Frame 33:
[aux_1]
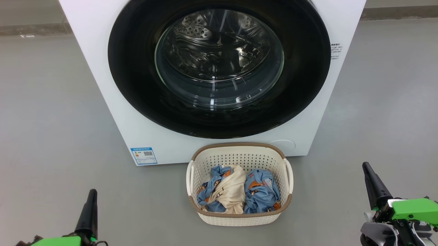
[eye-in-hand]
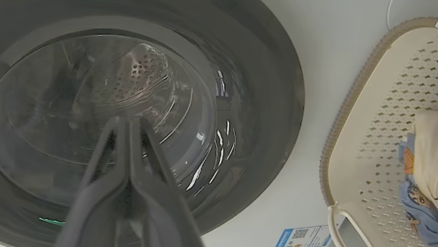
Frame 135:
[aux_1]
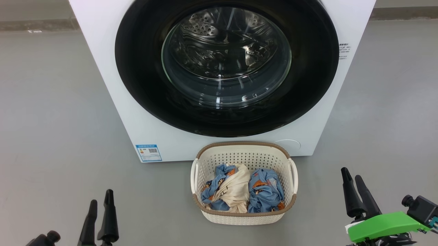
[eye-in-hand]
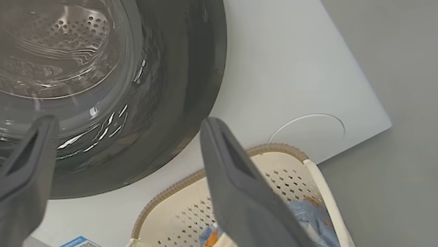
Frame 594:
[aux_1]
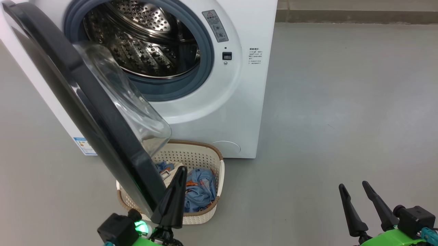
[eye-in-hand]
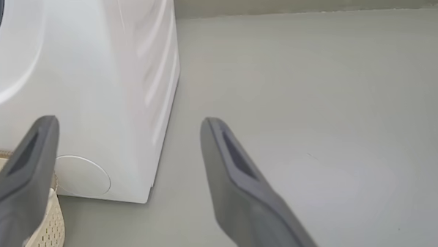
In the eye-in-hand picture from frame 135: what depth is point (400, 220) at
21.6 in
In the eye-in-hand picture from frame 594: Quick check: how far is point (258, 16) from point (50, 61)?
35.3 in
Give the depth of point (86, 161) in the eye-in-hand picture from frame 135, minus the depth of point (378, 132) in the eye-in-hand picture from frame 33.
-4.1 in
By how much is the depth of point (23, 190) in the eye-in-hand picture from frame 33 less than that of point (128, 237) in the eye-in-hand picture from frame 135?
7.6 in
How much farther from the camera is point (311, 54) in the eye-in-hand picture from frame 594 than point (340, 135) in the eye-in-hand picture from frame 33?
17.7 in
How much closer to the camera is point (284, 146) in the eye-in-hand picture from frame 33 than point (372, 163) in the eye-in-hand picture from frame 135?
4.0 in
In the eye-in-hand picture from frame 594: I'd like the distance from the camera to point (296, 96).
35.5 in
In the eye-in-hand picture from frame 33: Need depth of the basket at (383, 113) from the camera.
22.4 in
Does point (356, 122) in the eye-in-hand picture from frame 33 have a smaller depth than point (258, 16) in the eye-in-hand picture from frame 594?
yep
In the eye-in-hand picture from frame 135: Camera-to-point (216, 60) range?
15.6 in
